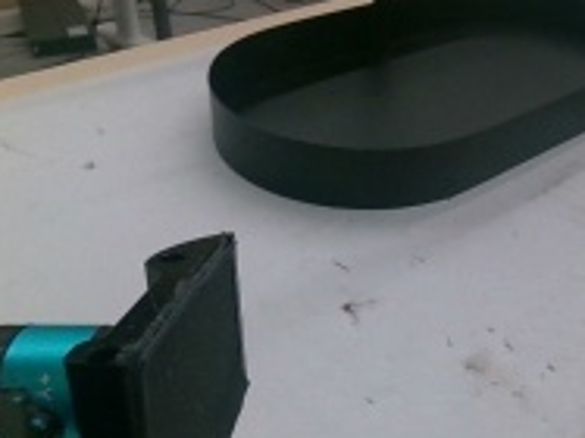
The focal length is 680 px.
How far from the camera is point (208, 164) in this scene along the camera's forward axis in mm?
337

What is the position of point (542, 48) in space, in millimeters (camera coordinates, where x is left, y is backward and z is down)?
(-174, -461, -119)

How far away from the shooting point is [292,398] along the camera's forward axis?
21.4cm

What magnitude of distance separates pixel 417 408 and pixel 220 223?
12.5cm

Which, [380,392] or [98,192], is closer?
[380,392]

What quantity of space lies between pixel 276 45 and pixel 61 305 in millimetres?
206

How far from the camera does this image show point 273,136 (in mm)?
295

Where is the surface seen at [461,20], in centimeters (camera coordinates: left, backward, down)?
(-12.0, -47.9, -14.0)

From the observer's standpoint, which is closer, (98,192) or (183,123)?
(98,192)

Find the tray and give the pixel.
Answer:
[436,132]

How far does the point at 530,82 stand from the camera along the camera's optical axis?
1.345 feet

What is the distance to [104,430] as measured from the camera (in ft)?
0.244

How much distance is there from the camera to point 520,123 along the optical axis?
30.9 cm

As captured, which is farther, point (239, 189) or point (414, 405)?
point (239, 189)

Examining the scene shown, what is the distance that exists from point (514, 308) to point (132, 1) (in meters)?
1.887

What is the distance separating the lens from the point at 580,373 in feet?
0.705

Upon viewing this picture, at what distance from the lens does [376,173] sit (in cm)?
28.8

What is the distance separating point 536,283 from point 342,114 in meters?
0.162
